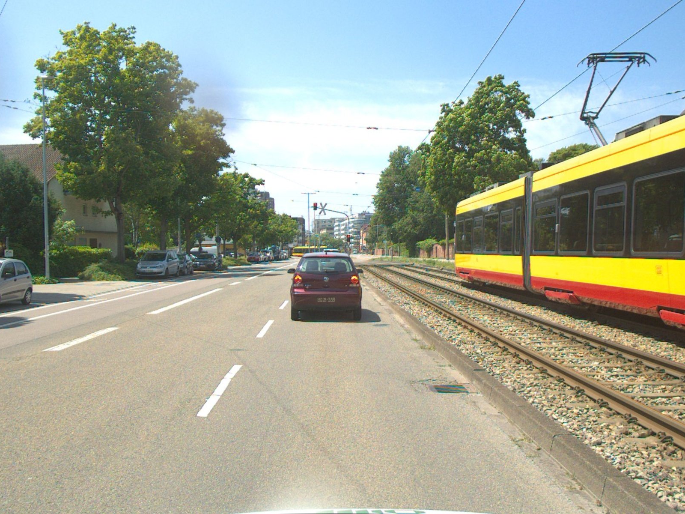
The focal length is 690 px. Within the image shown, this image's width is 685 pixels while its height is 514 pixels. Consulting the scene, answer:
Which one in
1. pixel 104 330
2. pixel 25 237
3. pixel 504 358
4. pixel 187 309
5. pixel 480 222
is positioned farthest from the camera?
pixel 25 237

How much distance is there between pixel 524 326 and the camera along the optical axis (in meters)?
14.3

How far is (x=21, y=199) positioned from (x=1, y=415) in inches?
1319

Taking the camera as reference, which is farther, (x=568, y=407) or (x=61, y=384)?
(x=61, y=384)

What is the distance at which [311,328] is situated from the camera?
544 inches

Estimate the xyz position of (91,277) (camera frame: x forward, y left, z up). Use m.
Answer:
(39.49, 14.40, -1.13)

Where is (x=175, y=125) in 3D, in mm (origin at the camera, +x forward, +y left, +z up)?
(53932, 13092, 9838)

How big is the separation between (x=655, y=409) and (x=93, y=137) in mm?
39455

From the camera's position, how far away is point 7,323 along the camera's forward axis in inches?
674

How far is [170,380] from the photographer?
27.2ft

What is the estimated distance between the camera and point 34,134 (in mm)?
43699

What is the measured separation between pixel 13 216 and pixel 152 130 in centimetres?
1036

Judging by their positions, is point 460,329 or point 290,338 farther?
point 460,329

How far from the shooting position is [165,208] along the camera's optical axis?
5321cm

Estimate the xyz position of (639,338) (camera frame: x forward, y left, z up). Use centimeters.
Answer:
(1194, -510, -133)

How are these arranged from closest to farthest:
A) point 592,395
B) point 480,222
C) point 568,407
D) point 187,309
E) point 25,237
point 568,407, point 592,395, point 187,309, point 480,222, point 25,237

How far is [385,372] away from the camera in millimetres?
8989

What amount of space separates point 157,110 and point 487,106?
32.9m

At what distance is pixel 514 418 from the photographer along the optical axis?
21.6ft

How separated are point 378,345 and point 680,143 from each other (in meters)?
5.60

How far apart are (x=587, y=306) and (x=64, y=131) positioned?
34.3 metres

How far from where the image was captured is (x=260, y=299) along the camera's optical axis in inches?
856

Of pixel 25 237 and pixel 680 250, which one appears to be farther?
pixel 25 237
